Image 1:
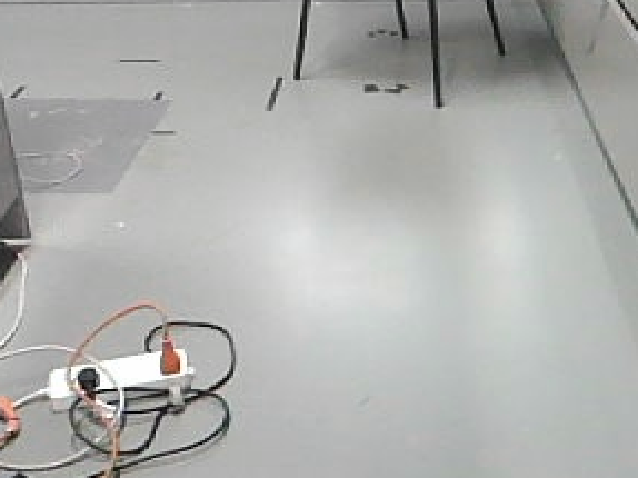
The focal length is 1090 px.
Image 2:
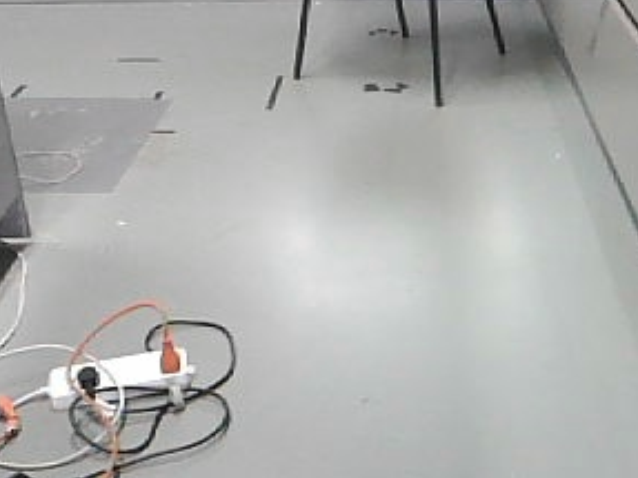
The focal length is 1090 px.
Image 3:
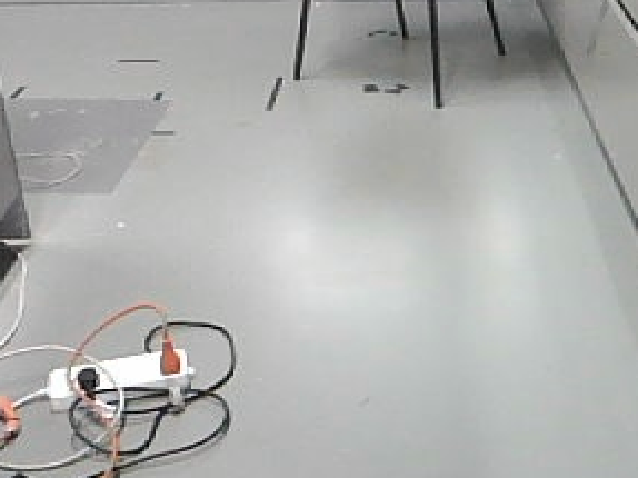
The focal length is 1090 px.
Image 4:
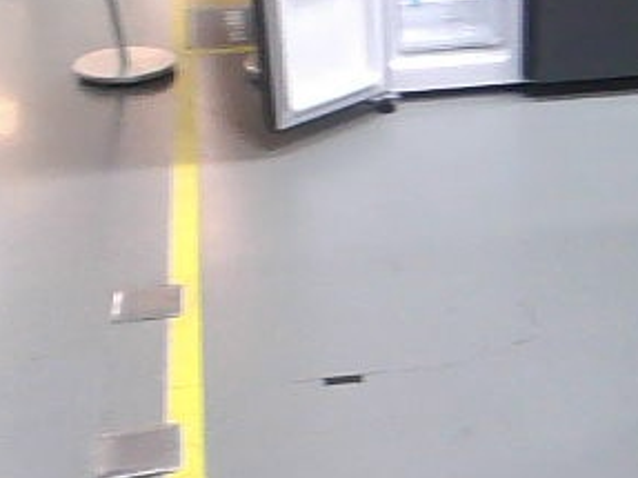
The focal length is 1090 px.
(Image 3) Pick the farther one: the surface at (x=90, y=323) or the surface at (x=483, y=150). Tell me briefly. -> The farther one is the surface at (x=483, y=150).
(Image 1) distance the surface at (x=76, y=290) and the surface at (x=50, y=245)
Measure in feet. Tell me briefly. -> Around 0.7ft, point to point.
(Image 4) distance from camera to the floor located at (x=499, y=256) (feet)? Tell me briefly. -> I'd estimate 6.7ft.
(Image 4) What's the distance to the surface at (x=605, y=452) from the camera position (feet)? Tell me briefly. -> 5.0ft, roughly.
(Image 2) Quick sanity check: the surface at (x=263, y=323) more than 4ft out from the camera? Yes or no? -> Yes
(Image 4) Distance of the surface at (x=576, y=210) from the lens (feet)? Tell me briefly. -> 7.2ft, roughly.
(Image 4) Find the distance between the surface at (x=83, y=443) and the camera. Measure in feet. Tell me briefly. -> It's roughly 5.4ft from the lens.
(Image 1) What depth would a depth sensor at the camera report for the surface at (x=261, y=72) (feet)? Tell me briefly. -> 10.7ft from the camera.
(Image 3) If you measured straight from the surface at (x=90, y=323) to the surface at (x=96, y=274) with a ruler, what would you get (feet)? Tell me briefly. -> About 0.6ft.
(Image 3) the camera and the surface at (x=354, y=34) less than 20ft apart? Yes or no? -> Yes
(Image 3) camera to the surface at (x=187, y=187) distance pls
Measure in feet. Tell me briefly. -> Depth: 8.3ft.
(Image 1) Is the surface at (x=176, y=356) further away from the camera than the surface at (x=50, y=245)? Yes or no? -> No
